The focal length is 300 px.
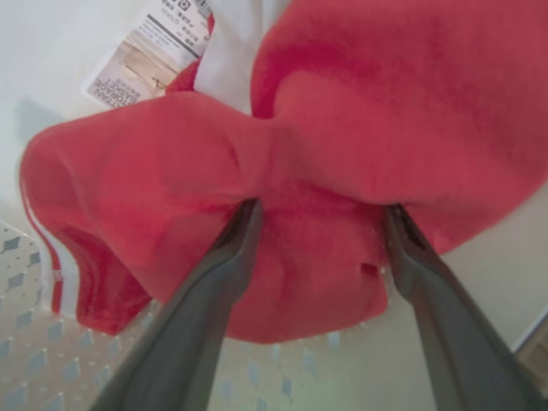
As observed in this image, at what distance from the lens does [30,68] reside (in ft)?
0.485

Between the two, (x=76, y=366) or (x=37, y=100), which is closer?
(x=76, y=366)

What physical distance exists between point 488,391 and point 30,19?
0.693 ft

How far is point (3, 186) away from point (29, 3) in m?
0.085

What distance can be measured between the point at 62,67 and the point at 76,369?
0.133 m

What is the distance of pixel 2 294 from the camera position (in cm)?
13.2

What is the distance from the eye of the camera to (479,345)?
2.23 inches

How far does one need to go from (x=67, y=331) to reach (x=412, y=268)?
14.5cm

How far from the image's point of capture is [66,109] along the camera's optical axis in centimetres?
15.3

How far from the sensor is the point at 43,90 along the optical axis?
15.2 centimetres

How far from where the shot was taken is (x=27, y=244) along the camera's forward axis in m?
0.153

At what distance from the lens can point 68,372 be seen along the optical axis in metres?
0.128

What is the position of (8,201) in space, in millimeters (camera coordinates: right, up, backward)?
(-125, 2, -154)

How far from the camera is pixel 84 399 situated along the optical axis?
4.91 inches

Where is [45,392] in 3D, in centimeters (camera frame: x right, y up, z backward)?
(-8.3, -6.8, -11.8)

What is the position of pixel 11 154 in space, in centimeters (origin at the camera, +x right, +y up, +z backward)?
(-12.7, 2.5, -15.6)

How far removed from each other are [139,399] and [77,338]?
0.107 metres

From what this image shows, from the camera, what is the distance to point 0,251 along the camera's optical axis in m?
0.143

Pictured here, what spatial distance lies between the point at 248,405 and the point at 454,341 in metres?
0.106
